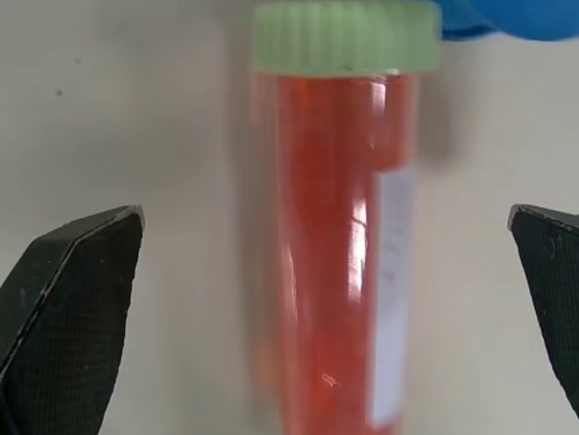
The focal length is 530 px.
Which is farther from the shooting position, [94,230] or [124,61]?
[124,61]

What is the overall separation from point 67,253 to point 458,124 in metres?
0.085

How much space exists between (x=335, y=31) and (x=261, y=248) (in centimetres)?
5.6

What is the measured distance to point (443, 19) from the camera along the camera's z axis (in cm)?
10.4

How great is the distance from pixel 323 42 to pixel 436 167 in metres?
0.045

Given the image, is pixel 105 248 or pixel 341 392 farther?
pixel 341 392

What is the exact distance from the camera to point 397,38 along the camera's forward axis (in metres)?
0.091

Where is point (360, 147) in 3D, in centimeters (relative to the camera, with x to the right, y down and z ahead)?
(1.3, -1.3, 9.8)

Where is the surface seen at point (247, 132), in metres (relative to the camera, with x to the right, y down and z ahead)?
(-0.009, -0.019, 0.116)

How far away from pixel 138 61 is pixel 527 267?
8.8 cm

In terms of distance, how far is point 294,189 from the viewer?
0.340ft

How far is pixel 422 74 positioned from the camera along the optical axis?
4.49 inches

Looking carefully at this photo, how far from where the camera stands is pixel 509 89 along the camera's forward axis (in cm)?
11.4

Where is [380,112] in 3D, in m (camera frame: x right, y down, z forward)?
(0.017, -0.019, 0.096)

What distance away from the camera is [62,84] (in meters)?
0.112

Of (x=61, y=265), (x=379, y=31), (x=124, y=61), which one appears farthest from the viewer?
(x=124, y=61)

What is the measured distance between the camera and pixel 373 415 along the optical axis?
11.7 centimetres

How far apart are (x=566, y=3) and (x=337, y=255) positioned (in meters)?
0.057

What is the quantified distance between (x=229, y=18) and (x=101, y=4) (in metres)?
0.027

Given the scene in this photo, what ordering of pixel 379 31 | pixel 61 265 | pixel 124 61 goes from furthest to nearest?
pixel 124 61, pixel 379 31, pixel 61 265

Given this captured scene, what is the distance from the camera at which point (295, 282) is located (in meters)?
0.111

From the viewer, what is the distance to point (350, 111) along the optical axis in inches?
3.79

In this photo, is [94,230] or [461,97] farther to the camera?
[461,97]
